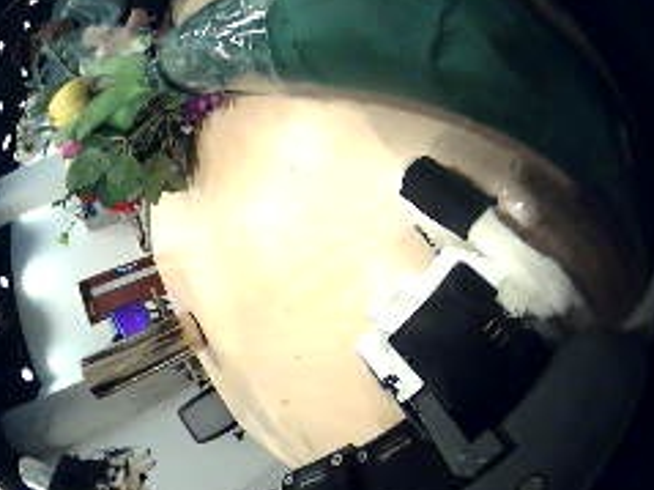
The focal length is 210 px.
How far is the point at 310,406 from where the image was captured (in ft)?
0.560

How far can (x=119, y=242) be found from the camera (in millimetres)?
2782

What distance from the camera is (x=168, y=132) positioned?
0.134 metres

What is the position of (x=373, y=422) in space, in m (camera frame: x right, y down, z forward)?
(0.041, 0.129, 0.122)

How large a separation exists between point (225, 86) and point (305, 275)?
0.355ft

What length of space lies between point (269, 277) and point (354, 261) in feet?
0.251

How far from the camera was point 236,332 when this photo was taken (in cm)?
23.5

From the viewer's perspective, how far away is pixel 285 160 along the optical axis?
0.370ft

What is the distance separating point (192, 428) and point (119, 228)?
13.106ft

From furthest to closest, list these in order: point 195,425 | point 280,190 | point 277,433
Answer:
point 195,425
point 277,433
point 280,190

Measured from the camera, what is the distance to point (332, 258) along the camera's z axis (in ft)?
0.365

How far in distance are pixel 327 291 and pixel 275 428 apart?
346 mm

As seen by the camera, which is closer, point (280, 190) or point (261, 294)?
point (280, 190)

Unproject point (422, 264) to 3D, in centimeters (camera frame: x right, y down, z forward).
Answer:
(4.0, 0.7, 8.3)

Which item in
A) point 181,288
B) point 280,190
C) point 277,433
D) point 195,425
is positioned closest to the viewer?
point 280,190

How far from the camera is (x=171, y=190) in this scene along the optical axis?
0.185m

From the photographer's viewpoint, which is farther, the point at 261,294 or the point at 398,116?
the point at 261,294

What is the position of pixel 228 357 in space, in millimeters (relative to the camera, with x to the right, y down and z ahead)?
(-166, 197, 302)

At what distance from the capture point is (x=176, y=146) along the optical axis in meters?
0.156

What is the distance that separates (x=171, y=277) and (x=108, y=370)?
0.937 feet

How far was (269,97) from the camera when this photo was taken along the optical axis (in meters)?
0.106

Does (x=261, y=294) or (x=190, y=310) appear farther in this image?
(x=190, y=310)

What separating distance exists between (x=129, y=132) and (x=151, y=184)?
5.2 centimetres
